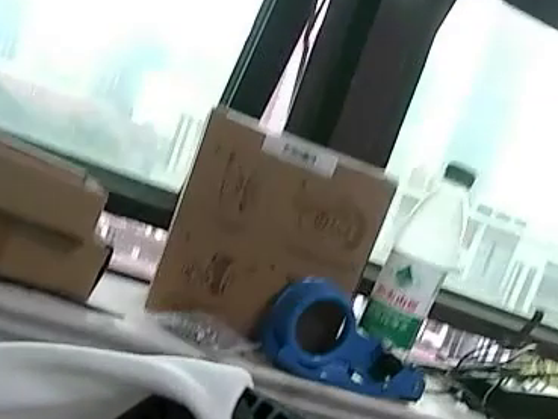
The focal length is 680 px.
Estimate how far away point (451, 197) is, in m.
0.620
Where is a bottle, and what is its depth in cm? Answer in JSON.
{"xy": [424, 254], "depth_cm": 61.8}
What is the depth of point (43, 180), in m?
0.470
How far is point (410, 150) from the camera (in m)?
0.785
